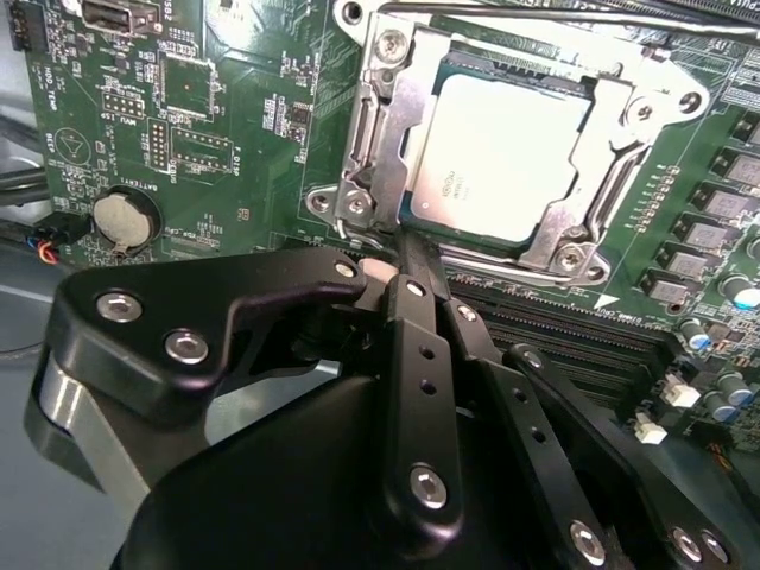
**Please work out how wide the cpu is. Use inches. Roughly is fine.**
2

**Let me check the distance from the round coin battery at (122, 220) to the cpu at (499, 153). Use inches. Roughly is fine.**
5

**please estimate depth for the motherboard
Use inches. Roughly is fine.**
6

